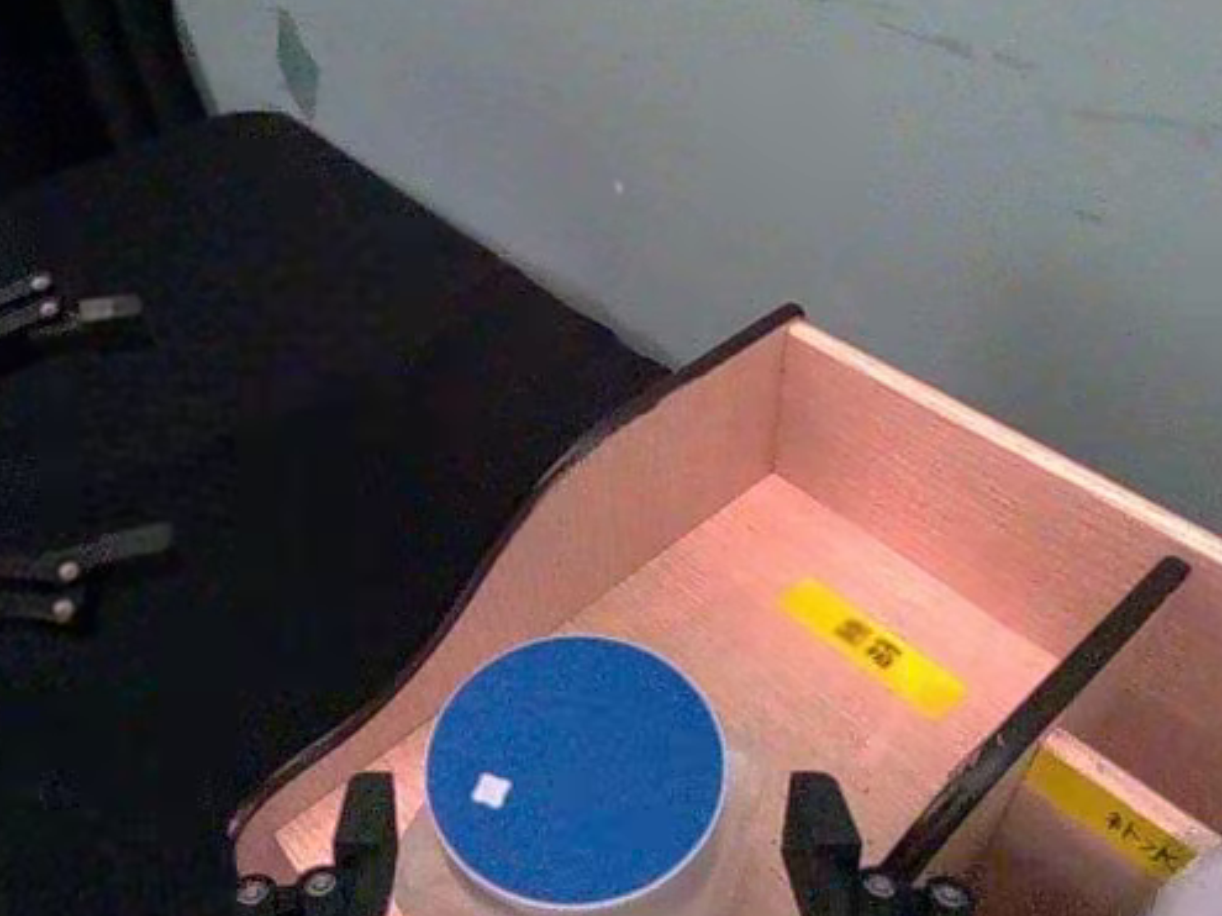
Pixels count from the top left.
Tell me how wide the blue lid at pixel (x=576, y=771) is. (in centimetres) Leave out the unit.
5.1
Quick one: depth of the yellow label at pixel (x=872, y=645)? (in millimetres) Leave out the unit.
246
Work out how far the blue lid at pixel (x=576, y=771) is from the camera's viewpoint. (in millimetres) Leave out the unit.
167
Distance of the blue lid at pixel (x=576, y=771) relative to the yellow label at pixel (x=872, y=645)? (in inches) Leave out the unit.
4.4
